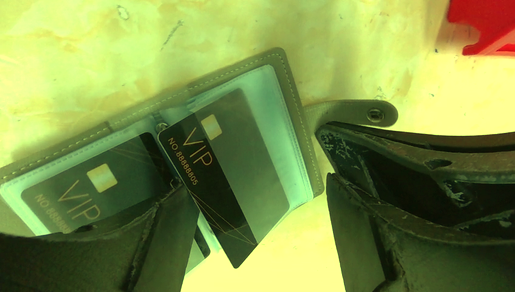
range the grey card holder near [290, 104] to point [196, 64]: 6 centimetres
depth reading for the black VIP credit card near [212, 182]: 13 centimetres
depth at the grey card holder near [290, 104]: 15 centimetres
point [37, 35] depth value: 10 centimetres
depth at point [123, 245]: 7 centimetres
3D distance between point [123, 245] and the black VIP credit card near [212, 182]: 6 centimetres
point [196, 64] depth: 13 centimetres
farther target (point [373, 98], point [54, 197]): Point [373, 98]
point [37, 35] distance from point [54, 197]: 7 centimetres
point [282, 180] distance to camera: 16 centimetres
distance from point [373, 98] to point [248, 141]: 9 centimetres
